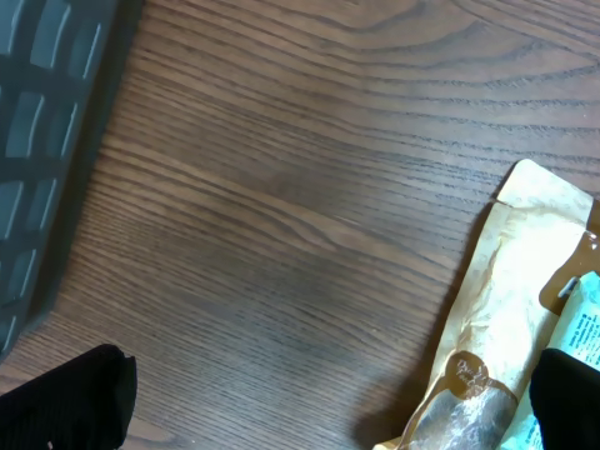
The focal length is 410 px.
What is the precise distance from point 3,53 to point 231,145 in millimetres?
108

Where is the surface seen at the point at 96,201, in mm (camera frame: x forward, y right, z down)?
(243, -118, -13)

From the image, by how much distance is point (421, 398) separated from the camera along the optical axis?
228mm

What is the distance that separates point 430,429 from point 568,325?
0.08 m

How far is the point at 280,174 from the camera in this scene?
0.23 m

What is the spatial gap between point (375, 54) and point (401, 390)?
0.612ft

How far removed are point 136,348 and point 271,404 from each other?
0.292 ft

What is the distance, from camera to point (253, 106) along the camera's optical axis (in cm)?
22.2

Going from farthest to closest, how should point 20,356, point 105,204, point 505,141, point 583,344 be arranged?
point 20,356 → point 105,204 → point 505,141 → point 583,344

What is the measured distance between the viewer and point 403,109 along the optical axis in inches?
8.30

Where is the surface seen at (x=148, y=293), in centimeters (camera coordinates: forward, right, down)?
(24.6, -9.0, 4.0)

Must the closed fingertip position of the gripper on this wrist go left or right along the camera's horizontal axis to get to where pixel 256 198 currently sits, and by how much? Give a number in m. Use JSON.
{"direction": "left", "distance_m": 0.028}

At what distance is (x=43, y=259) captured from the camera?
22.8cm

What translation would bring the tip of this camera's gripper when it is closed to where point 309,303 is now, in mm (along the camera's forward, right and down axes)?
(137, 1, 10)

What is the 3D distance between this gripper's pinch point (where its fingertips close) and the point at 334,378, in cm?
15.1

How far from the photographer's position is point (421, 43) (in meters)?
0.20

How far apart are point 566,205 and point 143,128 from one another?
0.23m

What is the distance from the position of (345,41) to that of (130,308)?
19.6cm

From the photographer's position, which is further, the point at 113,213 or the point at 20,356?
the point at 20,356

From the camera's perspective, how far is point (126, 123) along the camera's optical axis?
234mm

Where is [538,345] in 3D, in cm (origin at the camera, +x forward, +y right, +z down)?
(19.0, 11.6, 5.9)

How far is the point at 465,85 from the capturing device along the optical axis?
0.672 ft

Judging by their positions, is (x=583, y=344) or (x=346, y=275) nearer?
(x=583, y=344)

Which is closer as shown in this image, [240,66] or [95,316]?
[240,66]

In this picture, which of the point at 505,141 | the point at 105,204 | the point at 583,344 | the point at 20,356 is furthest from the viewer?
the point at 20,356

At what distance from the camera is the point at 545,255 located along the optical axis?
0.630 ft

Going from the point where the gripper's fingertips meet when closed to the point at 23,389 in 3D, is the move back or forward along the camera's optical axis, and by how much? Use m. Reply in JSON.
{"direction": "back", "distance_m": 0.023}
